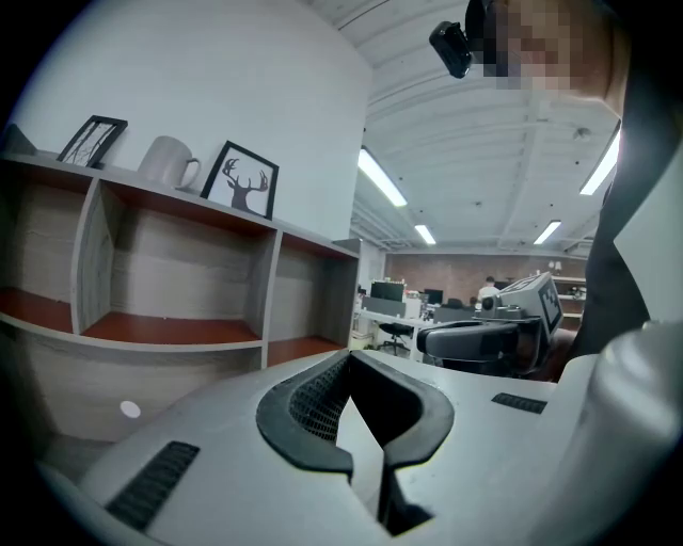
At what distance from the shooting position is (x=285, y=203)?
41.2 centimetres

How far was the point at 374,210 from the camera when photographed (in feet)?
11.17

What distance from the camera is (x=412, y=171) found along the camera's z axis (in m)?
2.02

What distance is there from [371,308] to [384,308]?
243mm

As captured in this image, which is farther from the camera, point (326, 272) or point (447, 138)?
point (447, 138)

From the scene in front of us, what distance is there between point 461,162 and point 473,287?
10.863ft

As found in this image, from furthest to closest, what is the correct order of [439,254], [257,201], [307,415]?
[439,254] > [257,201] > [307,415]

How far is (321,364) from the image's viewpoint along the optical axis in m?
0.09

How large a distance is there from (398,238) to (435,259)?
1.26 metres

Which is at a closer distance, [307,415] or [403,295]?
[307,415]

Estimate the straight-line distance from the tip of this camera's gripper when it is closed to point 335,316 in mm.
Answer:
394

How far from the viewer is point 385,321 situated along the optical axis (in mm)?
2453

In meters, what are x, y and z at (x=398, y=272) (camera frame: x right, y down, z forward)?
(1.584, 0.001, 4.784)

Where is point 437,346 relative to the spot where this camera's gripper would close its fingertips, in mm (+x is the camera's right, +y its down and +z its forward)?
(75, 15, 20)

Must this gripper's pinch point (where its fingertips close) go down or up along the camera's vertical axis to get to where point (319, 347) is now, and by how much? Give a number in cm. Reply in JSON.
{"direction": "down", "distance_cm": 15.7}

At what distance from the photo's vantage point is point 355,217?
3810 millimetres

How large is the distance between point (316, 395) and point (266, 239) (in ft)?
1.00

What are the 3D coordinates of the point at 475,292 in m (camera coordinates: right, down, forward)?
(3.386, 0.535, 3.576)

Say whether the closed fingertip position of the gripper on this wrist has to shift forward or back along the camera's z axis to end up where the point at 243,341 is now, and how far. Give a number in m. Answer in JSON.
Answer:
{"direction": "forward", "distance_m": 0.125}

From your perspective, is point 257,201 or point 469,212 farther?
point 469,212

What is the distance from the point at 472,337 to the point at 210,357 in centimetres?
47.6

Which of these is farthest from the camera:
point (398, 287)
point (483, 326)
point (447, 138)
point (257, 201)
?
point (398, 287)

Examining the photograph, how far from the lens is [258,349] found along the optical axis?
0.878 ft

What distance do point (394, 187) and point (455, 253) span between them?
325.9 cm

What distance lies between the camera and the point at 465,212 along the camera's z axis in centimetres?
268.3

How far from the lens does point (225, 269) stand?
1.027ft

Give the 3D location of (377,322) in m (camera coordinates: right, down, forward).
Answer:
(0.621, 1.019, 3.158)
